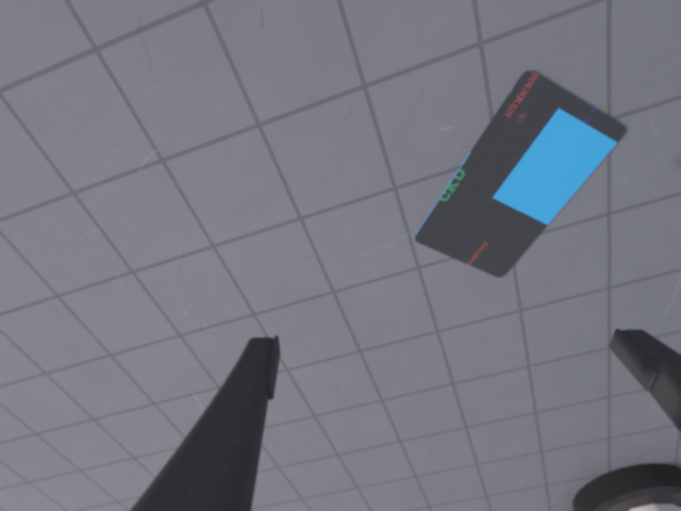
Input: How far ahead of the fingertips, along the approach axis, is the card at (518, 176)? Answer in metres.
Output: Roughly 0.091 metres
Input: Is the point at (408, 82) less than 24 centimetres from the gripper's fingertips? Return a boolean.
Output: True
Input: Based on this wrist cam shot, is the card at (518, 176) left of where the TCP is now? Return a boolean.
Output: False
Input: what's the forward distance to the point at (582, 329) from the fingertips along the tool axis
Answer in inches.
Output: Roughly 3.8 inches
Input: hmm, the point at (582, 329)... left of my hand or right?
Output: Right
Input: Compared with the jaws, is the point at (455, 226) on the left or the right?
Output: Right
